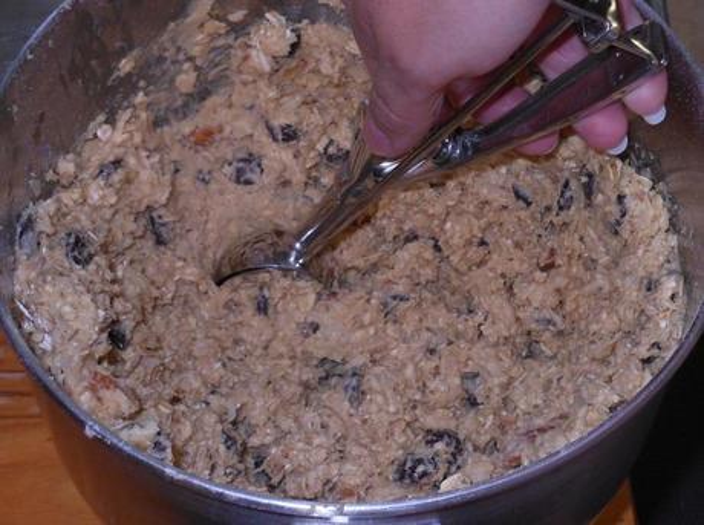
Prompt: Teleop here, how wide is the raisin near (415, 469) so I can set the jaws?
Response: 0.9 cm.

